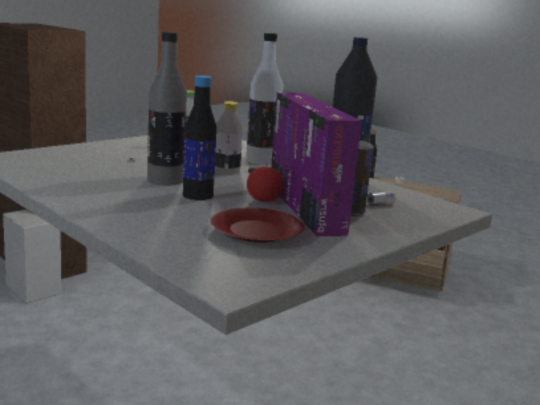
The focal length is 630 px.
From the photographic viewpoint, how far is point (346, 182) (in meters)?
1.040

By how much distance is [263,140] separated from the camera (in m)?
1.470

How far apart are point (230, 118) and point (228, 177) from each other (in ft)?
0.415

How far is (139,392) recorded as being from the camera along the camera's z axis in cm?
193.0

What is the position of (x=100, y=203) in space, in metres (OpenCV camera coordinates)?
(-0.309, 0.002, 1.132)

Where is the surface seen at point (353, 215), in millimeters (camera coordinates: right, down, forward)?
(154, 24, 1171)

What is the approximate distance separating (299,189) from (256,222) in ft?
0.353

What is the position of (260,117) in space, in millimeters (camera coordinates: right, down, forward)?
(-22, -198, 1455)

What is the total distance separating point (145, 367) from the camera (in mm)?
2059

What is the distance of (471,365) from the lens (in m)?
2.240

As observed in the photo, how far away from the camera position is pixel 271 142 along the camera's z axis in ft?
4.849

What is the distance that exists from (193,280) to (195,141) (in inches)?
14.68

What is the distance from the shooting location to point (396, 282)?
2859 mm

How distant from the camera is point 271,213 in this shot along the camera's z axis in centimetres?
111.4

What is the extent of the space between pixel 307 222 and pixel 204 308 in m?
0.345

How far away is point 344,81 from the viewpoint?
1.307m

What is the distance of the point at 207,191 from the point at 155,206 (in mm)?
108
